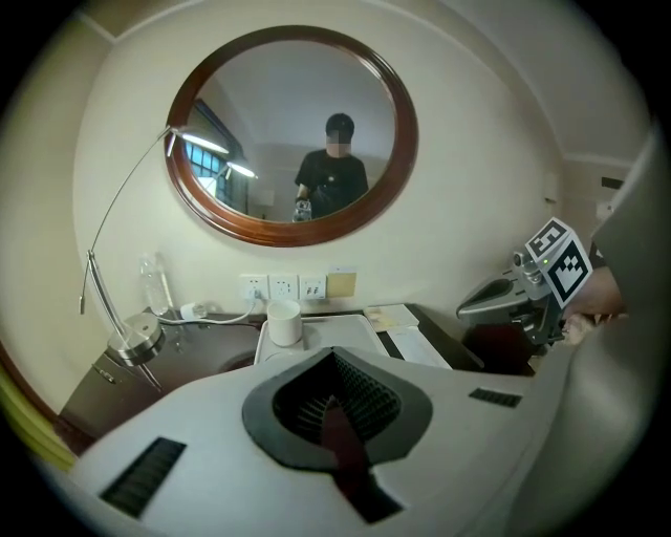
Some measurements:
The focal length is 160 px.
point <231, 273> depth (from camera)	46 centimetres
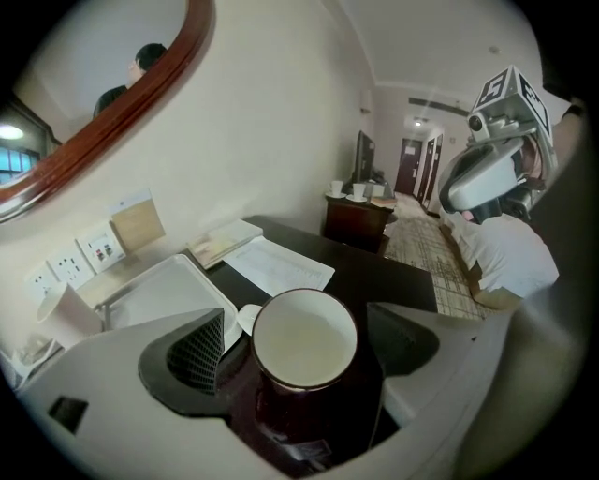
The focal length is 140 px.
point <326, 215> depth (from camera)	112 centimetres
